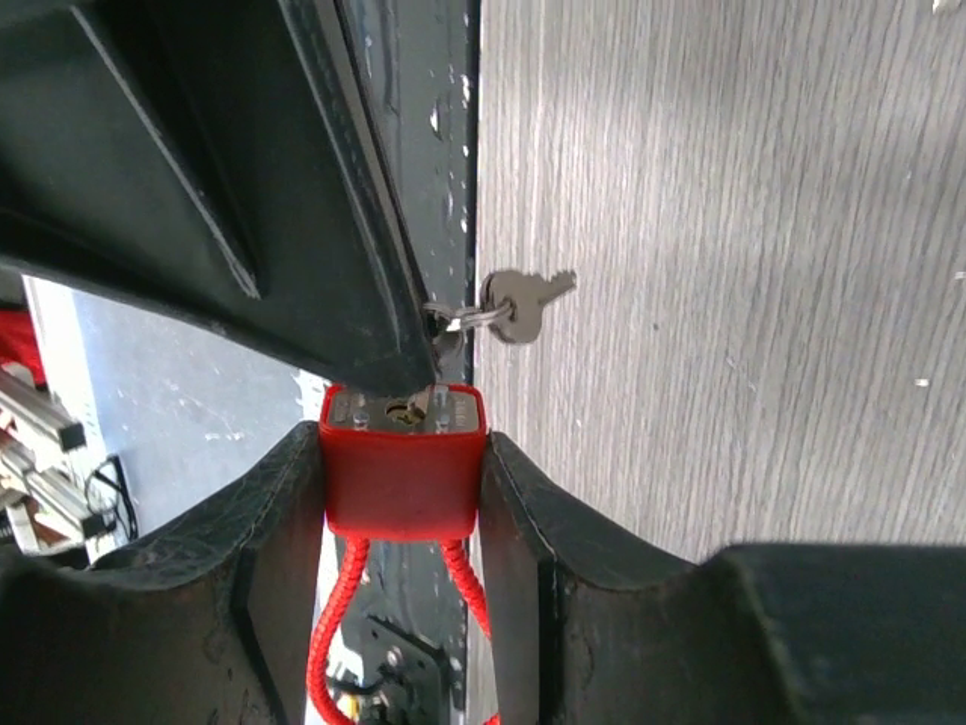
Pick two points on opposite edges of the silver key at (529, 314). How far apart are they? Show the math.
True span ≈ 1.3 cm
Edges: (529, 274), (529, 342)
Apparent span = 342 - 274 = 68 px
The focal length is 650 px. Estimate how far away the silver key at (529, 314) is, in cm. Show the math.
Distance = focal length · true span / apparent span = 650 · 1.3 / 68 = 12.4 cm
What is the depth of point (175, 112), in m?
0.08
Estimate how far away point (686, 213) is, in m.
0.23
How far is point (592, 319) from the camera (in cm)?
27.2
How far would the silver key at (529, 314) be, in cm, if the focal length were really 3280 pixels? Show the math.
Distance = focal length · true span / apparent span = 3280 · 1.3 / 68 = 62.7 cm
